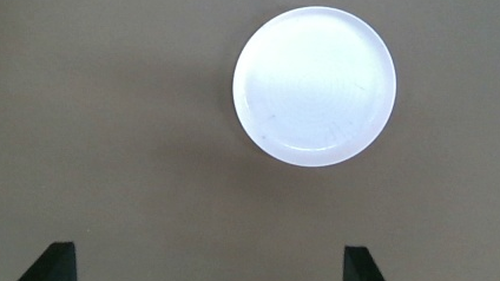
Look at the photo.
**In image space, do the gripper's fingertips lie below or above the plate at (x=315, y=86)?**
below

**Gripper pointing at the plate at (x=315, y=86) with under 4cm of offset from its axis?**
no

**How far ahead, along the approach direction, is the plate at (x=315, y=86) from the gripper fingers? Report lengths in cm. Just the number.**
36.8

